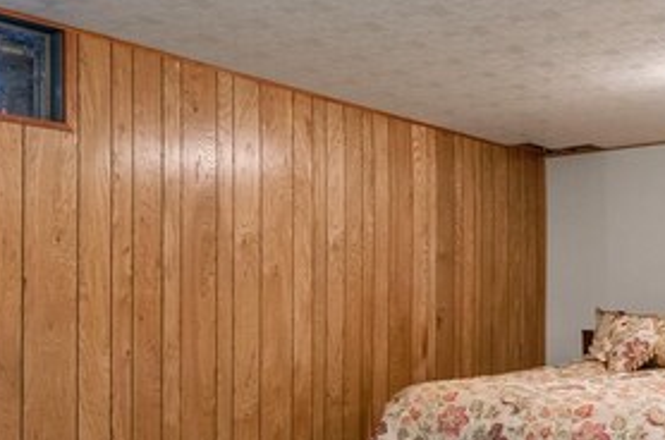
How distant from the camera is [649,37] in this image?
3284 millimetres

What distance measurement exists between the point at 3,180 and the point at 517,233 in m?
3.77

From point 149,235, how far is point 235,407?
92 centimetres

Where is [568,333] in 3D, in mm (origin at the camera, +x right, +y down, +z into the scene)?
(1779, 858, 5902)

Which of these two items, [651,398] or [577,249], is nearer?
[651,398]

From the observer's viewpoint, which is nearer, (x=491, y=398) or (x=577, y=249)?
(x=491, y=398)

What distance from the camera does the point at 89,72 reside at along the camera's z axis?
3.33 m

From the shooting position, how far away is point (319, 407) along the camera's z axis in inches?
165

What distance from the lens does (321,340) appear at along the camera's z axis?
4.24 m

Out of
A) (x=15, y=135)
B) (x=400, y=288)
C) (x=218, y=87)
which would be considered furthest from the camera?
(x=400, y=288)

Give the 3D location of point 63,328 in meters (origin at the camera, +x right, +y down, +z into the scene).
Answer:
(-1.02, 0.43, 3.14)

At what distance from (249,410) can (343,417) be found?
69 centimetres

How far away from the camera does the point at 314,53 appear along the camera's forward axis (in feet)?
11.8

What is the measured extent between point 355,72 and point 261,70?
0.43 meters

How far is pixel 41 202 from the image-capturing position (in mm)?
3131

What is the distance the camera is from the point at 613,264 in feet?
18.8

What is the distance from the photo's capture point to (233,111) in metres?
3.89

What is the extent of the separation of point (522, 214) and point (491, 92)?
1863mm

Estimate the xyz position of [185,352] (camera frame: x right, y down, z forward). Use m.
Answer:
(-0.64, 0.59, 3.56)

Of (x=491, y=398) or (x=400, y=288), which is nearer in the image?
(x=491, y=398)

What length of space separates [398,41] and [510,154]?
2.60 meters

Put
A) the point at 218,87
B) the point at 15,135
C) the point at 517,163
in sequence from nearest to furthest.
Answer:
the point at 15,135 → the point at 218,87 → the point at 517,163

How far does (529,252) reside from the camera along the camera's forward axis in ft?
19.5
